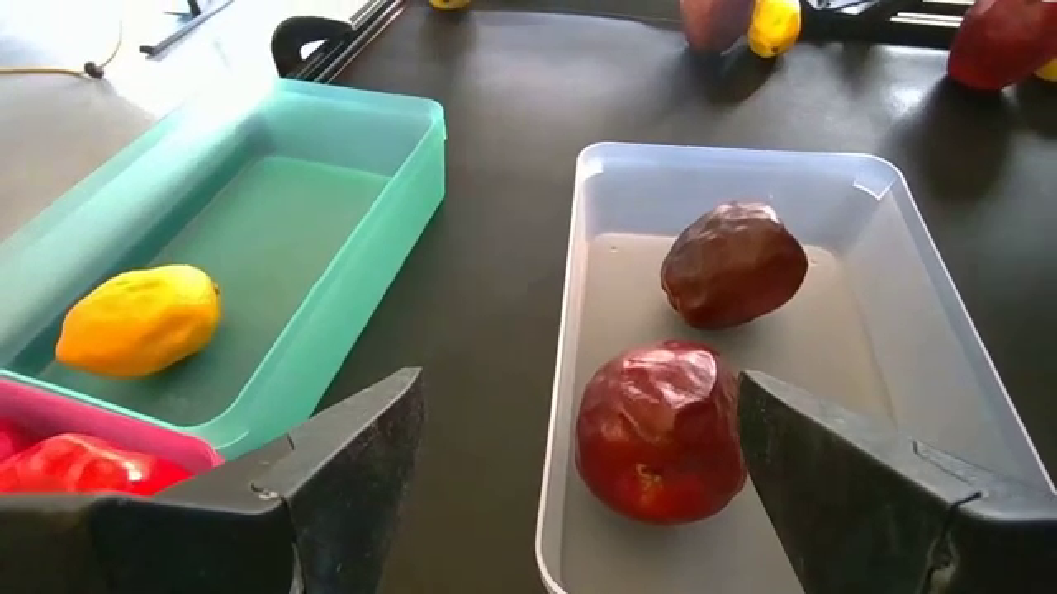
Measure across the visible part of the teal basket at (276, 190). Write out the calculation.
True size ≈ 19.8 cm
Opposite edges: (75, 187), (380, 297)
Apparent size = √((380 - 75)² + (297 - 187)²) = 324 px
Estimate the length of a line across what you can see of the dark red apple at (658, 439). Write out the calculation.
True size ≈ 6.8 cm
Opposite edges: (649, 345), (666, 523)
Apparent size = √((666 - 649)² + (523 - 345)²) = 179 px
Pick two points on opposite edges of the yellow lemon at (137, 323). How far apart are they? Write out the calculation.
True size ≈ 5.4 cm
Opposite edges: (129, 273), (146, 374)
Apparent size = √((146 - 129)² + (374 - 273)²) = 102 px
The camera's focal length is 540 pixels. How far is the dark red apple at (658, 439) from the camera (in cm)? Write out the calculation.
Distance from the camera = focal length · true size / apparent size = 540 · 6.8 / 179 = 20.5 cm
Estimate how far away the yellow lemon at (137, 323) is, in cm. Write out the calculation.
Distance from the camera = focal length · true size / apparent size = 540 · 5.4 / 102 = 28.6 cm
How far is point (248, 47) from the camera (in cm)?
218.3
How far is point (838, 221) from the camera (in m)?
0.332
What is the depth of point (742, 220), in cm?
27.4
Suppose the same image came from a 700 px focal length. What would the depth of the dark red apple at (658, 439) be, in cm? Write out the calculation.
Distance from the camera = focal length · true size / apparent size = 700 · 6.8 / 179 = 26.6 cm
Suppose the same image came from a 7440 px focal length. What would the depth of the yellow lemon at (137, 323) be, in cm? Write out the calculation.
Distance from the camera = focal length · true size / apparent size = 7440 · 5.4 / 102 = 393.9 cm
